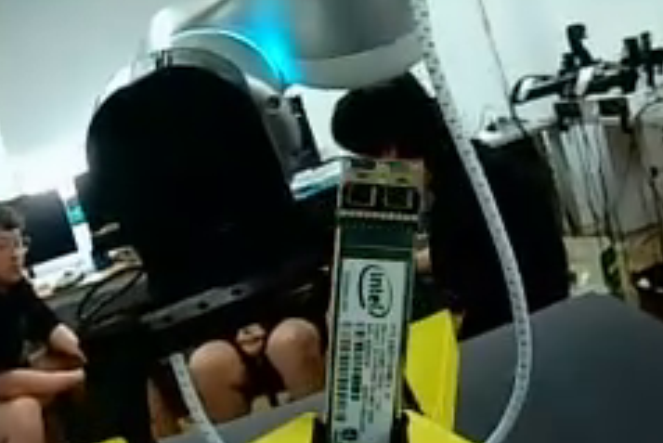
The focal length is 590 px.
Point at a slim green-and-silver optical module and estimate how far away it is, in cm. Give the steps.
Position in the image: (371, 310)
Endpoints: (333, 309), (408, 315)
Size in the image = √((408 − 333)² + (315 − 309)²) = 75 px
Physical size ≈ 1.3 cm
Depth = focal length × physical size / size in the image = 590 × 1.3 / 75 = 10.2 cm
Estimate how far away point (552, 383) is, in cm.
52.6
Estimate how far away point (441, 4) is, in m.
2.753
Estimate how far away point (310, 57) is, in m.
0.345
